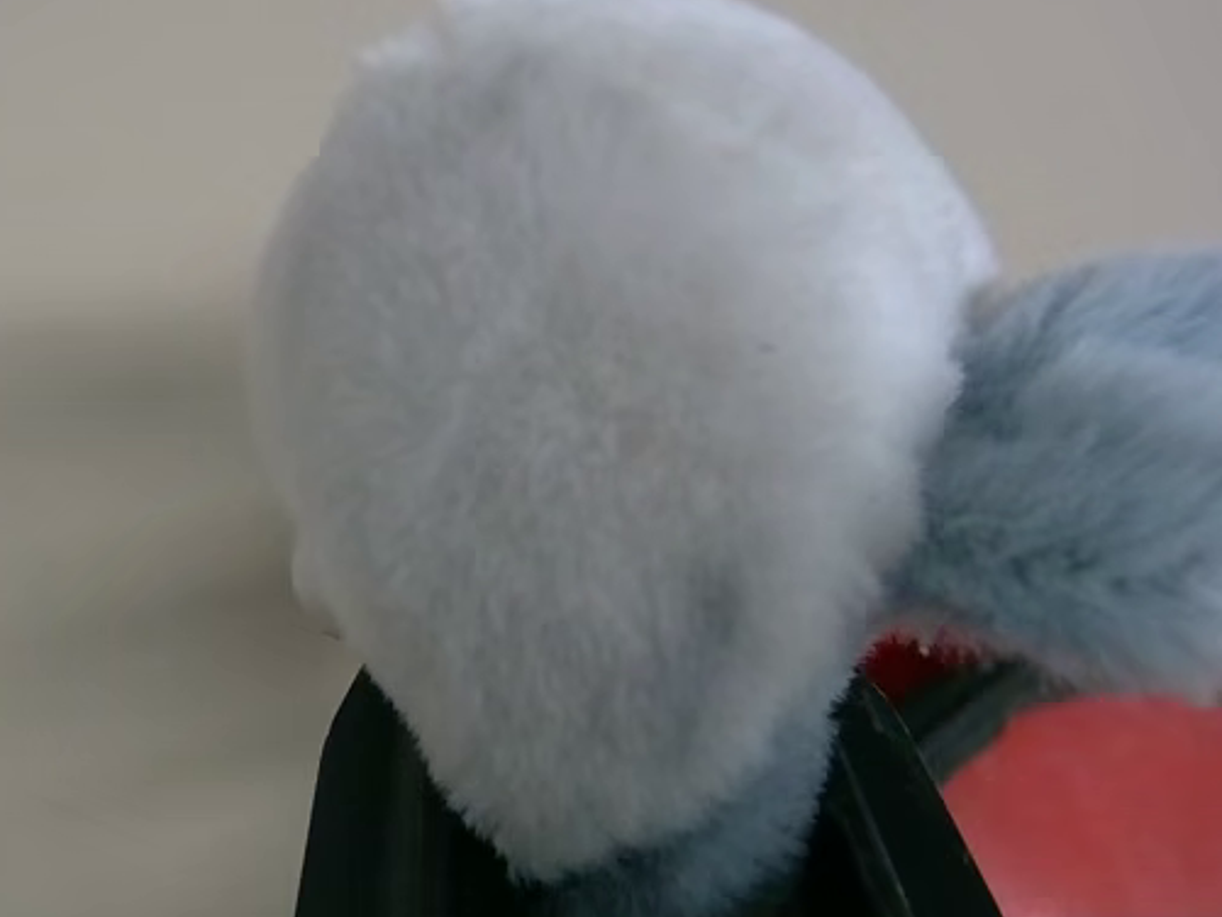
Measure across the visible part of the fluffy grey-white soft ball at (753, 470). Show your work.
Physical span: about 6.3 cm
Edges: (753, 8), (753, 888)
Span in pixels = 888 - 8 = 880 px
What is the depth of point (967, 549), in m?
0.061
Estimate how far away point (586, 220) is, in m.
0.063
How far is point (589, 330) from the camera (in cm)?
6.1
